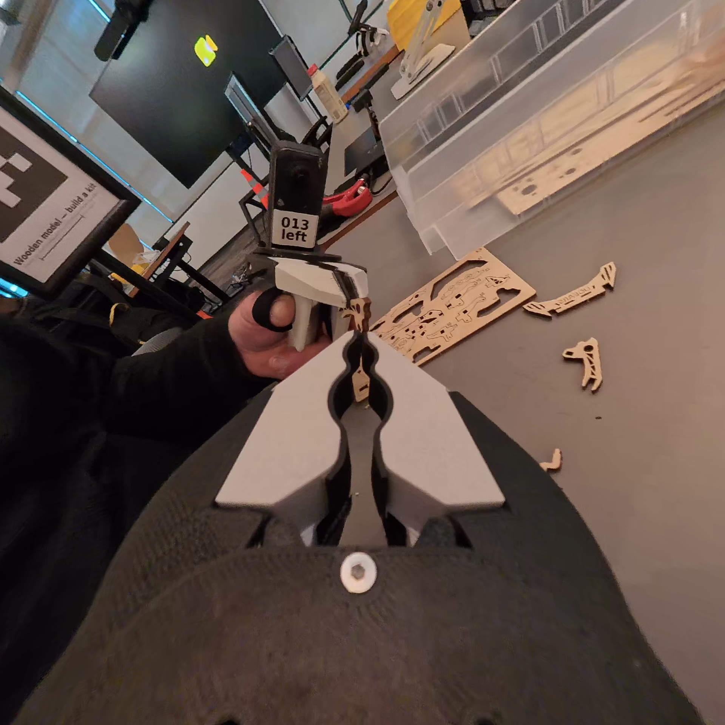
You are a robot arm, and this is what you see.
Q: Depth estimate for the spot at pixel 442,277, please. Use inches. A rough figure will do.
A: 12
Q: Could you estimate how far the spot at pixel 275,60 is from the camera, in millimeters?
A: 2135
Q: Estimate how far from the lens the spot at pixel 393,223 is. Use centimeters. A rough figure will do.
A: 44
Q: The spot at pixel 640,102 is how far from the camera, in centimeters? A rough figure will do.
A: 22
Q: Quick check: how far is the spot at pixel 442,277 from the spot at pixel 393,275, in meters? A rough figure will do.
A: 0.08
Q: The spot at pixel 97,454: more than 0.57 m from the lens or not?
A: No.
